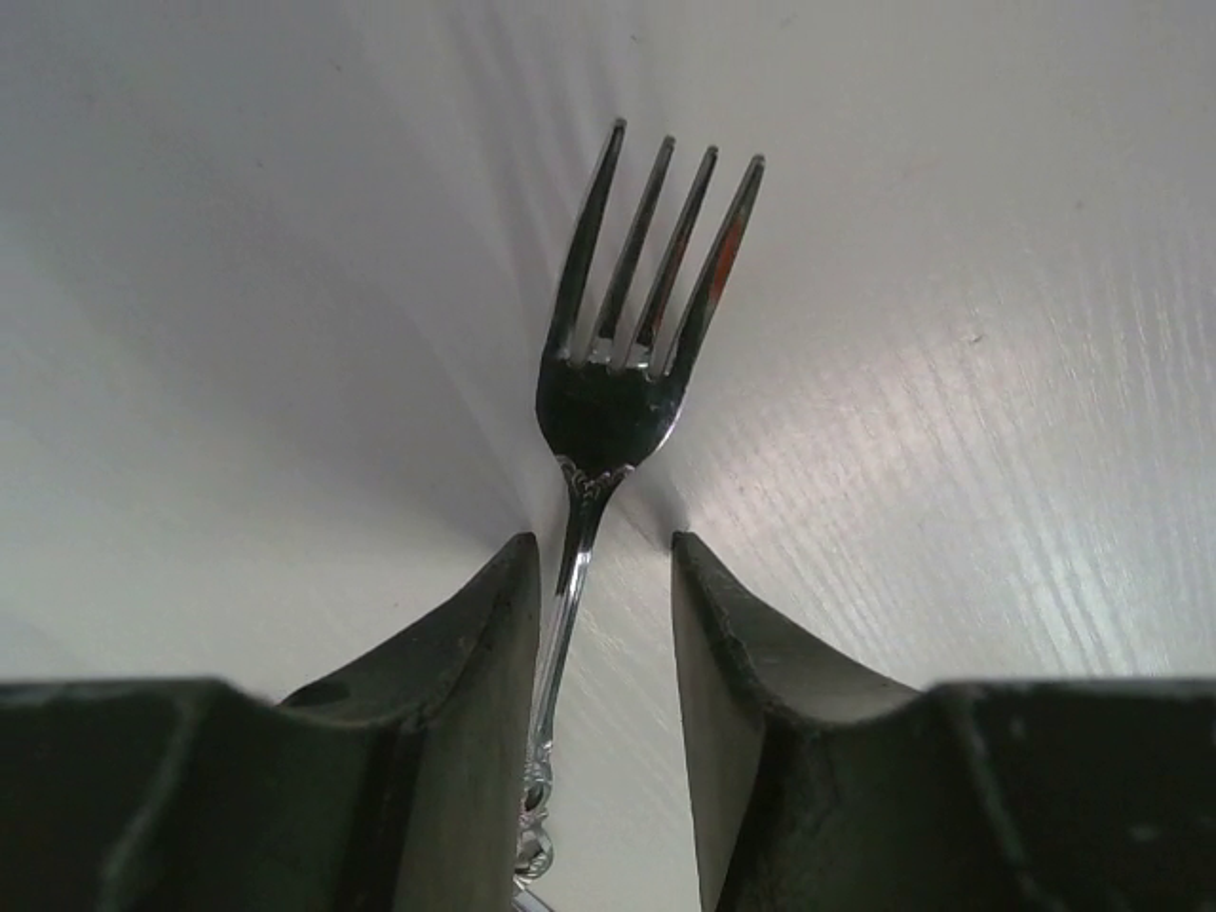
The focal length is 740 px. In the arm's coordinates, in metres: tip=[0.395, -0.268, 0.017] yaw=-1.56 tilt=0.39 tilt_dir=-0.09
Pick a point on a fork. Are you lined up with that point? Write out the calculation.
Fork: at (610, 398)
Where the gripper would land: (602, 547)
Gap right in the image ≈ 0.001 m
Gap up in the image ≈ 0.034 m
Image right, in the arm's axes = (cos(yaw), sin(yaw)) = (cos(-1.56), sin(-1.56)) = (0.011, -1.000)
Image up, in the arm's axes = (-sin(yaw), cos(yaw)) = (1.000, 0.011)
Move = gap right × image right + gap up × image up = 0.001 × (0.011, -1.000) + 0.034 × (1.000, 0.011) = (0.034, -0.001) m
Target = tip + move = (0.395, -0.268) + (0.034, -0.001) = (0.429, -0.269) m
Length of the move = √(0.034² + (-0.001)²) = 0.034 m
Lined up (within 0.02 m)? 0.034 ≥ 0.02, so no
